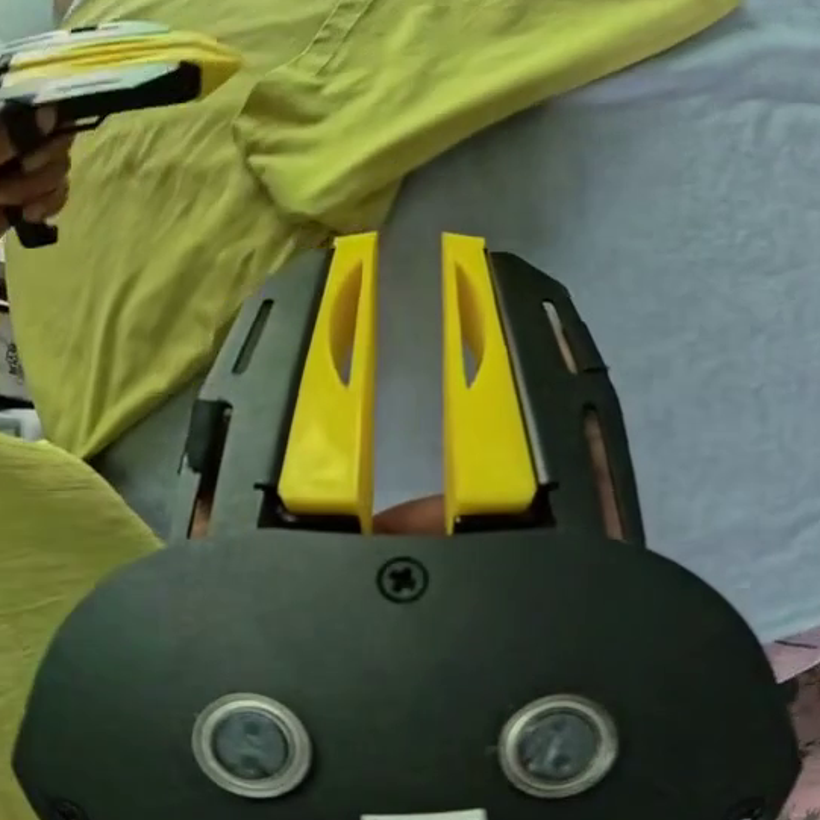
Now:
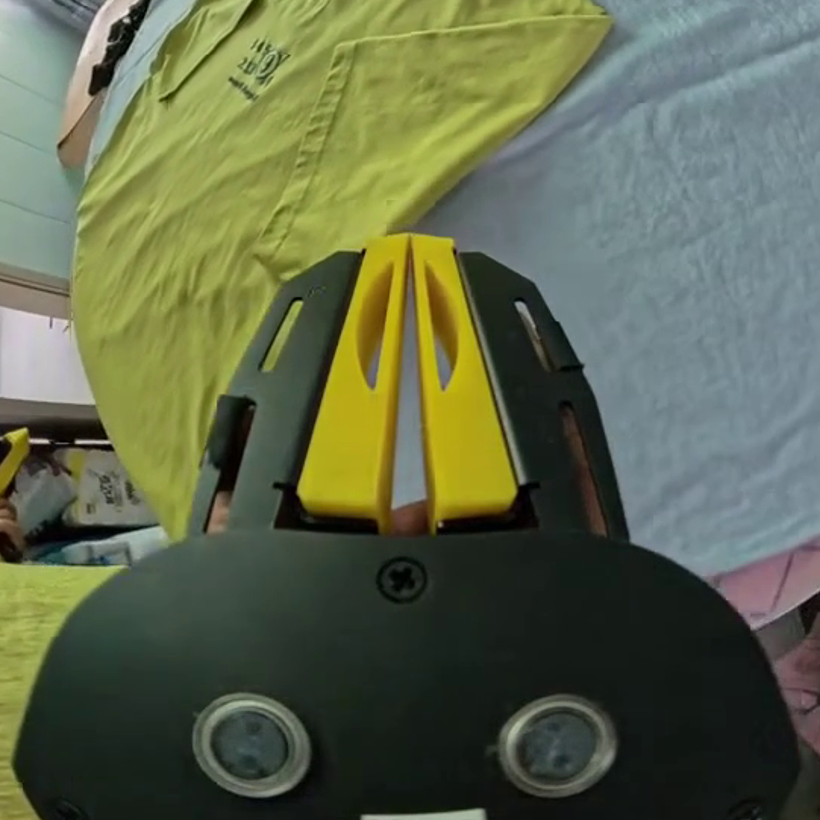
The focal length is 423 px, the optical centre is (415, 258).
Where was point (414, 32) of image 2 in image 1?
out of view
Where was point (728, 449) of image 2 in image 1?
[751, 521]
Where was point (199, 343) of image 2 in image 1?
[131, 224]
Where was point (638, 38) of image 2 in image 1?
[763, 31]
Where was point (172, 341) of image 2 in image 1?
[102, 214]
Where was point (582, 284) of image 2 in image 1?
[648, 281]
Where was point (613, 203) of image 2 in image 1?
[704, 197]
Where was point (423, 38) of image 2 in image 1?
out of view
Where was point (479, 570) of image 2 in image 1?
on the gripper
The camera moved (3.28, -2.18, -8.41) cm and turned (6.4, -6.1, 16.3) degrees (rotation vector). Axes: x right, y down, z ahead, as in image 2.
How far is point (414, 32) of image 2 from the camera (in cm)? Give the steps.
Same point in image 1: out of view, so can't triangulate
Depth ≈ 39.4 cm
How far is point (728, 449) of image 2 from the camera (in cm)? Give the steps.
Same point in image 1: (751, 521)
Lens distortion: too large to triangulate
Depth ≈ 20.4 cm
